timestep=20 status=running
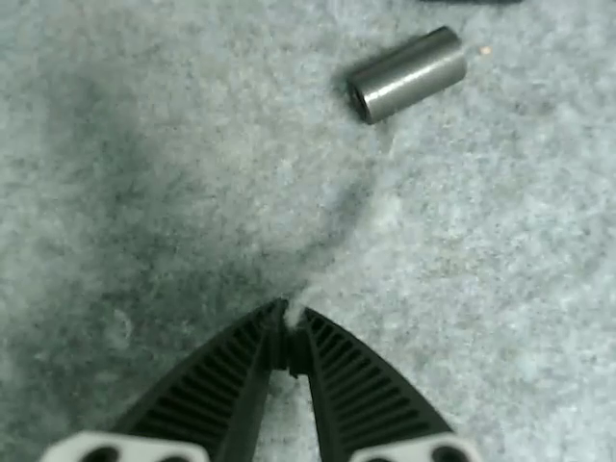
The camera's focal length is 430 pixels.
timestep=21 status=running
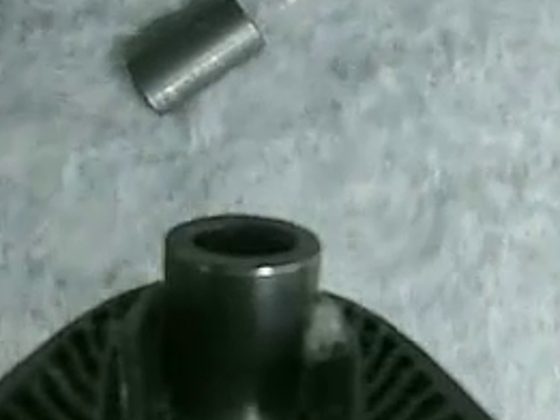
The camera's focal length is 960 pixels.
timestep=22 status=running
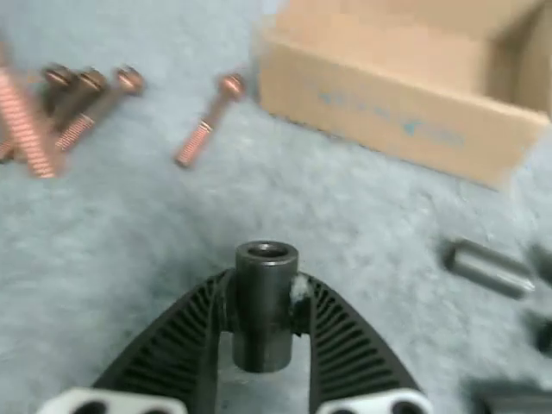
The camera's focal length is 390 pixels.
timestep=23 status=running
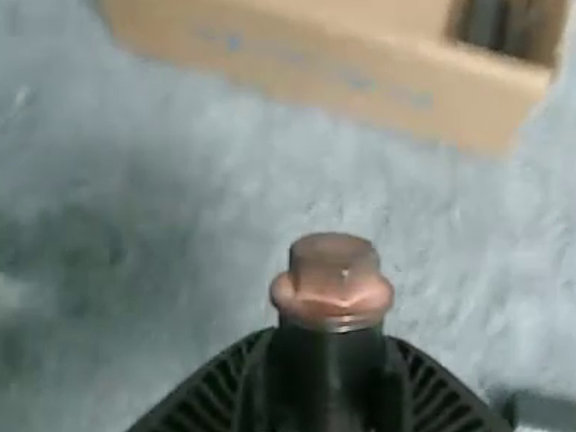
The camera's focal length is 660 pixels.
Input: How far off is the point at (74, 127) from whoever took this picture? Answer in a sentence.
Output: From where the picture was taken, the point at (74, 127) is about 25.1 centimeters away.
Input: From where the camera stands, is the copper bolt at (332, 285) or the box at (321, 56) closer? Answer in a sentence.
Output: Between the copper bolt at (332, 285) and the box at (321, 56), the lens is nearest to the copper bolt.
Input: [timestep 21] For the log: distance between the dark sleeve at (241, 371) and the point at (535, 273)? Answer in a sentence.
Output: Going straight from the dark sleeve at (241, 371) to the point at (535, 273) covers 16.9 centimeters.
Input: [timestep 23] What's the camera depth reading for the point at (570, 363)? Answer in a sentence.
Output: From the lens, the point at (570, 363) is about 21.8 centimeters away.
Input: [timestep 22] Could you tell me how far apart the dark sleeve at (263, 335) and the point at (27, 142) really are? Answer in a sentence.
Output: A string stretched from the dark sleeve at (263, 335) to the point at (27, 142) would measure 8.2 centimeters.
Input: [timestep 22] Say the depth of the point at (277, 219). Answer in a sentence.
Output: The distance between the camera and the point at (277, 219) comes out to 21.1 centimeters.
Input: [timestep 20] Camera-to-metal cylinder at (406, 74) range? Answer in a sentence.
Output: As far as I can tell, the metal cylinder at (406, 74) is 12.9 centimeters from the camera.
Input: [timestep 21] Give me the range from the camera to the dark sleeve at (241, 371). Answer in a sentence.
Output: The dark sleeve at (241, 371) sits 11.4 centimeters from the camera.
